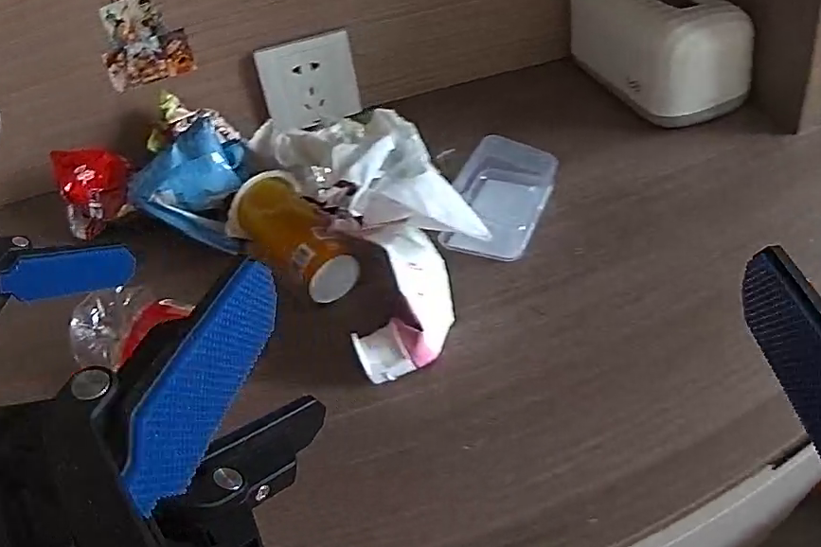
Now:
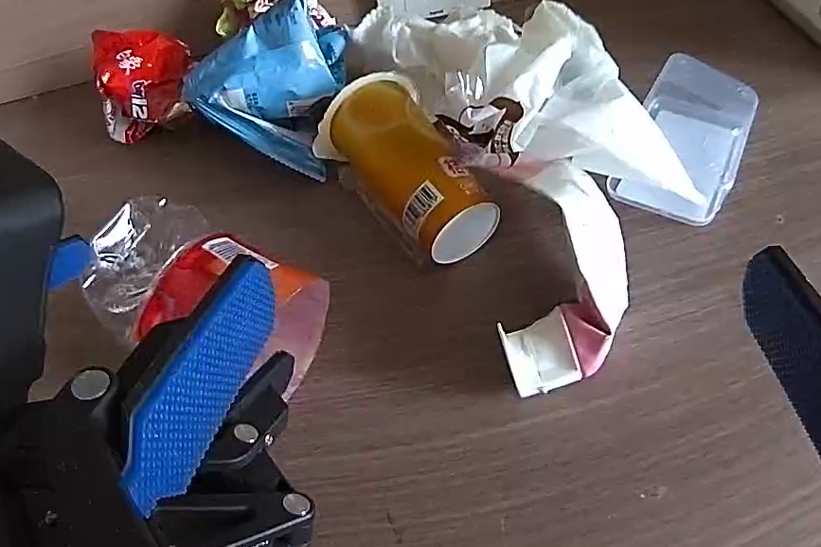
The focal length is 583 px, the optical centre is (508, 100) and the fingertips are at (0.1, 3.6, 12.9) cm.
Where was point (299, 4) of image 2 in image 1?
[207, 124]
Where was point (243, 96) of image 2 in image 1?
[173, 195]
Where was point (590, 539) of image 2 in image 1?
[427, 479]
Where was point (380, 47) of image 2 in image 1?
[268, 153]
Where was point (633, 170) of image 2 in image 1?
[441, 222]
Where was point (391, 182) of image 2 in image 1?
[279, 248]
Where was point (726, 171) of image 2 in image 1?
[527, 219]
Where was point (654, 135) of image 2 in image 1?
[455, 198]
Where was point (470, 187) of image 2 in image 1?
[333, 246]
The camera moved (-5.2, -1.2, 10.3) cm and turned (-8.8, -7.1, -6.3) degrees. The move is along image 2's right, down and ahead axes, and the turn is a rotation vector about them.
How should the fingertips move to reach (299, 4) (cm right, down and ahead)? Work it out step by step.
Same point in image 1: (207, 124)
Lens distortion: too large to triangulate
Estimated depth: about 28.4 cm
Right of the camera: about -10.8 cm
Down from the camera: about -5.0 cm
Offset = (right, down, depth) - fingertips = (-10.8, -5.0, 28.4) - (0.1, 3.6, 12.9) = (-10.9, -8.6, 15.5) cm
Is that point where the fingertips would close? no
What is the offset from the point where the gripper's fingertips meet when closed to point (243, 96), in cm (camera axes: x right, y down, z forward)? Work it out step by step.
Same point in image 1: (173, 195)
Lens distortion: too large to triangulate
Estimated depth: about 27.3 cm
Right of the camera: about -13.4 cm
Down from the camera: about -0.2 cm
Offset = (right, down, depth) - fingertips = (-13.4, -0.2, 27.3) - (0.1, 3.6, 12.9) = (-13.5, -3.8, 14.4) cm
Is that point where the fingertips would close? no
